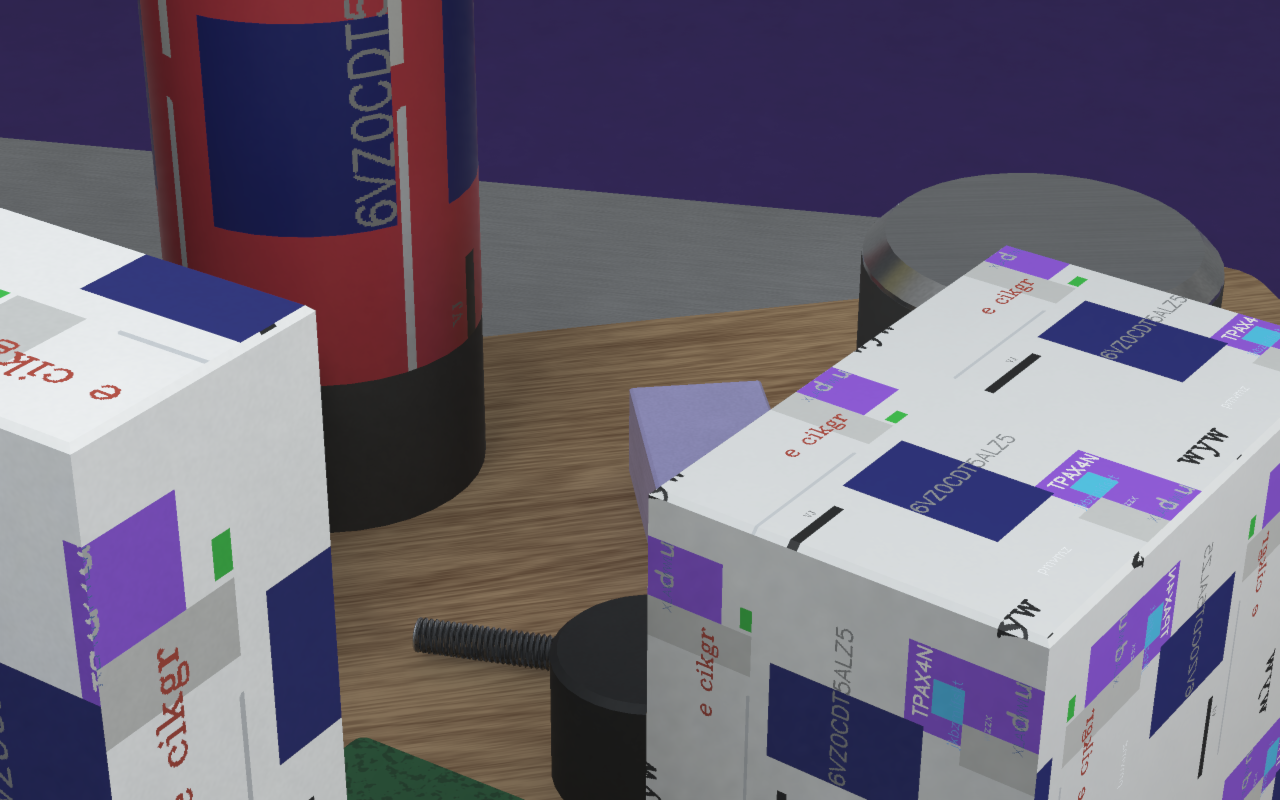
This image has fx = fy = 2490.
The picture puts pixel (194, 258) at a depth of 0.572 metres.
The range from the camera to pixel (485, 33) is 3.018 metres.
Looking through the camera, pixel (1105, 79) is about 2.896 metres away.
